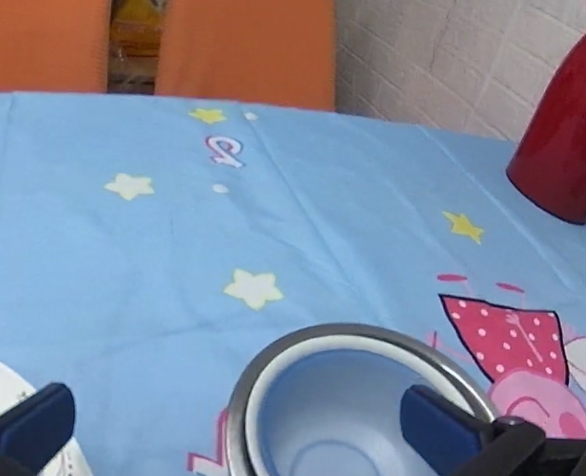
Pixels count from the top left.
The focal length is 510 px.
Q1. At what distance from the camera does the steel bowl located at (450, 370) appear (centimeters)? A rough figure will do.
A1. ~25 centimeters

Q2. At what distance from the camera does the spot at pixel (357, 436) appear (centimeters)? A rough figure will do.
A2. ~26 centimeters

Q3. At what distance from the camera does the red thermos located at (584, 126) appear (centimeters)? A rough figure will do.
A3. ~54 centimeters

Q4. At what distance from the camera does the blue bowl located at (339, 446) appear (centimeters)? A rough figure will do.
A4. ~25 centimeters

